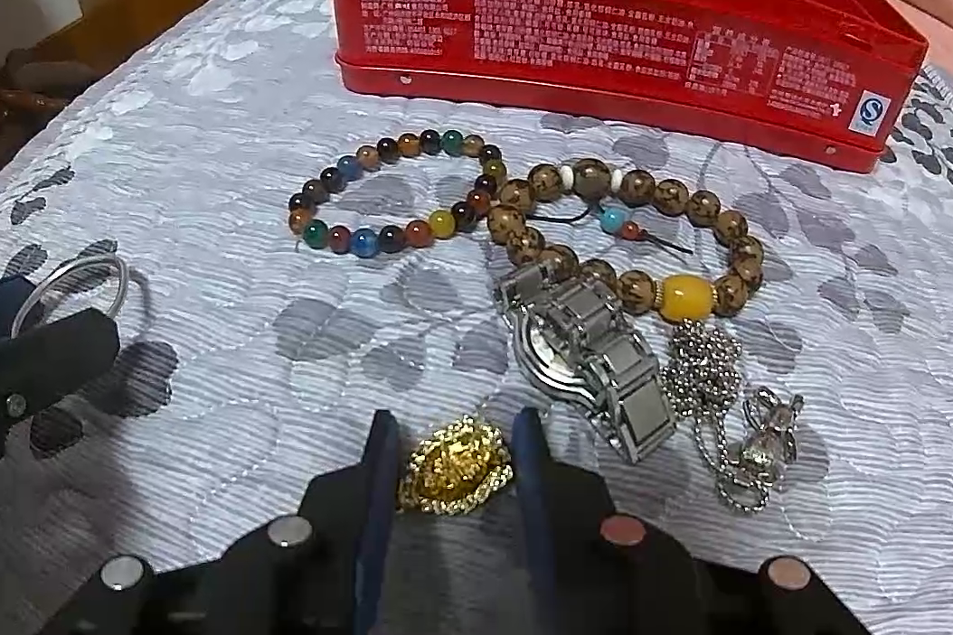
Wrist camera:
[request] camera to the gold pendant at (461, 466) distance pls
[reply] That's 11.5 cm.
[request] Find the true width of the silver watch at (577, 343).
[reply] About 2.6 cm.
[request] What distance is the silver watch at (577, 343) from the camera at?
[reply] 12.2 cm or so.
